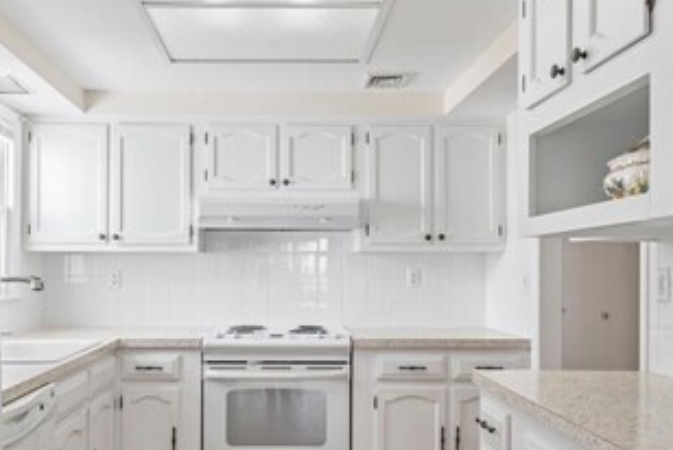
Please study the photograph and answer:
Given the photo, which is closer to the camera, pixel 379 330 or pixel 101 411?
pixel 101 411

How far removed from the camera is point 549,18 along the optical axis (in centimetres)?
189

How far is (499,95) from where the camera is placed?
3.46 metres

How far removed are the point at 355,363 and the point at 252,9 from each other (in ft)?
5.91

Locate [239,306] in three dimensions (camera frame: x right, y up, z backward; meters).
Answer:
(-0.59, -0.50, -4.00)

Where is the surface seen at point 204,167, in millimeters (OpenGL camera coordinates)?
(-738, 314, -3688)

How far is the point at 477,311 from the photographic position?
13.6ft

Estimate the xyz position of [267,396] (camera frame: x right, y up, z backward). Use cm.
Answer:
(-36, -88, -336)

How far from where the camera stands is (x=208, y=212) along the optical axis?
360cm

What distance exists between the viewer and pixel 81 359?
2.66m

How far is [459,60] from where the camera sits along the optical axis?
3.27 m

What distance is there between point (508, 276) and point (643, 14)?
2534 mm

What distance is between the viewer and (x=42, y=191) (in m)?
3.63

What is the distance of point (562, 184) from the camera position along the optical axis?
6.83 ft

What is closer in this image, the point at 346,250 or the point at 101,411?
the point at 101,411

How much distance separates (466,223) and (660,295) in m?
1.67

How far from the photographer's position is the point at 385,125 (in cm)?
384

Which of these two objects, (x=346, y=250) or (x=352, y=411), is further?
(x=346, y=250)

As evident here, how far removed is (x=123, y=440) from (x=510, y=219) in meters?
2.39

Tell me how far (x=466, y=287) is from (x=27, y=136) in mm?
2700

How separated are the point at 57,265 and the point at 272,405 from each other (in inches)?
62.9
